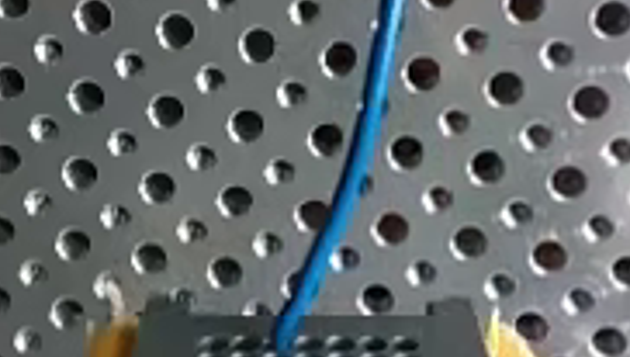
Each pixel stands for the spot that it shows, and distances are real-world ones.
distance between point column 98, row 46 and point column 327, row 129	6.0cm
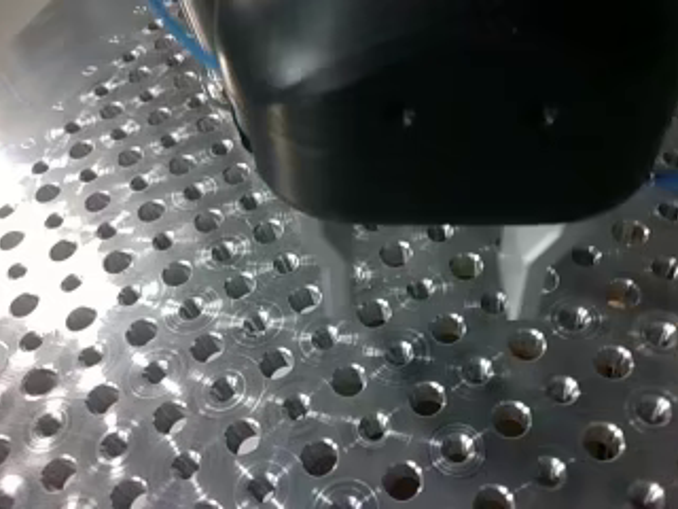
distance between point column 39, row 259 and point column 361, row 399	11.3cm
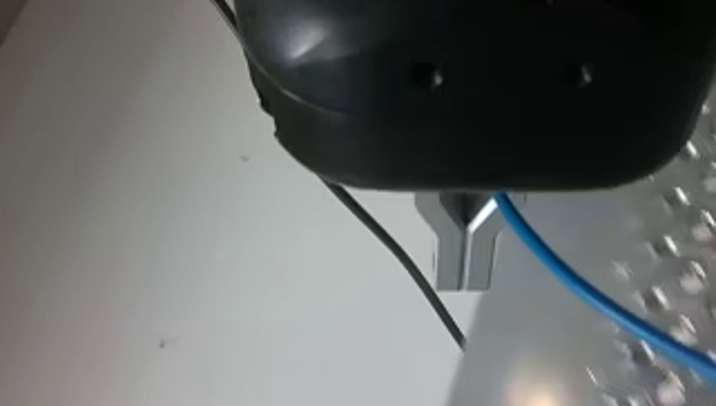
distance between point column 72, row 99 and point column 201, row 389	102.0cm
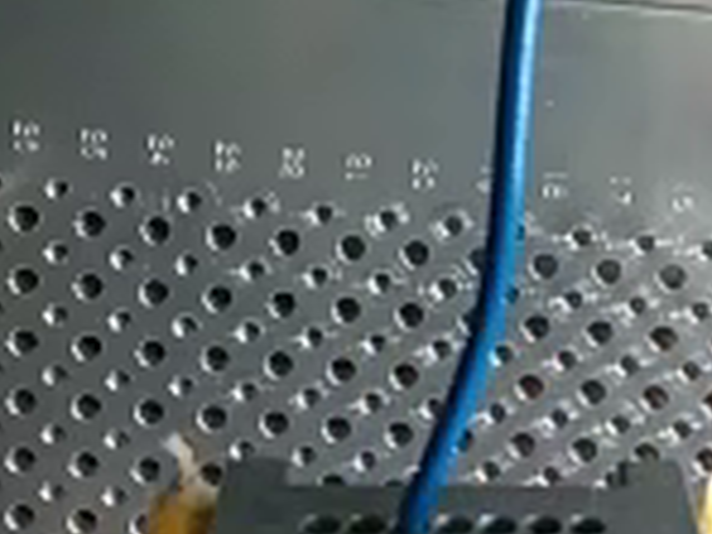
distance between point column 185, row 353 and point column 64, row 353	3.8cm
